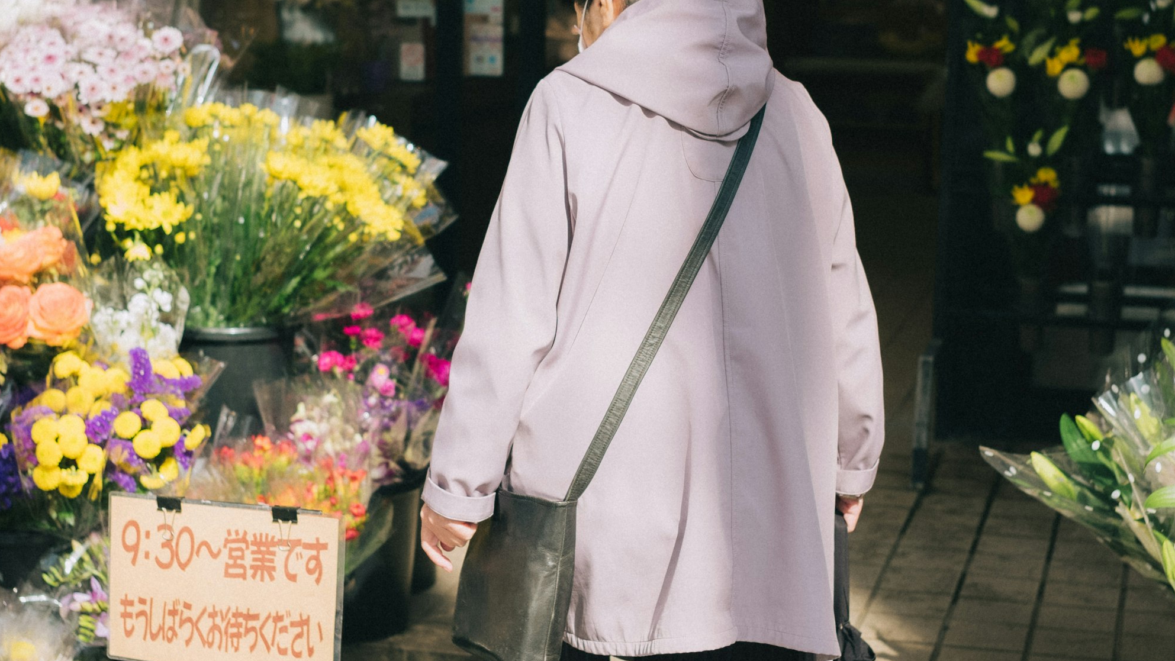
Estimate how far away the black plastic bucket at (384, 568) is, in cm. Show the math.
Edge pixels: (422, 473), (368, 641)
True size ≈ 40.5 cm
Size in pixels = sqrt((422 - 368)^2 + (641 - 473)^2) = 176 px
Focal length ≈ 1860 px
Depth = focal length * true size / size in pixels = 1860 * 40.5 / 176 = 428.0 cm
